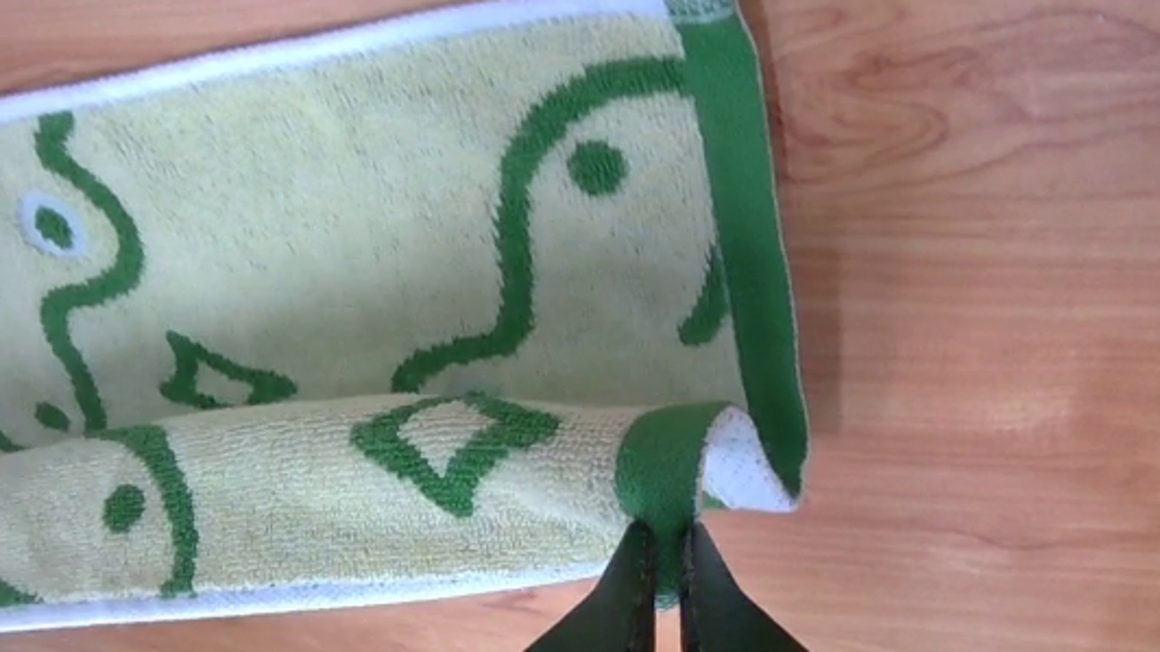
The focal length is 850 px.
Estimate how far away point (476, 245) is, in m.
0.200
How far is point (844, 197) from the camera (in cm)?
17.5
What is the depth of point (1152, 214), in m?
0.164
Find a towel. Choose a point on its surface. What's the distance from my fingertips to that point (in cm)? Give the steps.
Where the fingertips would meet: pixel (671, 541), depth ≈ 14.9 cm
Towel: pixel (384, 310), depth ≈ 21.9 cm
Ahead = object depth − fingertip depth = 21.9 − 14.9 = 7.0 cm
Right of the fingertips ≈ -7.5 cm
Down from the fingertips ≈ -5.0 cm
Distance = √(ahead² + right² + down²) = √(7.0² + (-7.5)² + (-5.0)²) = 11.4 cm
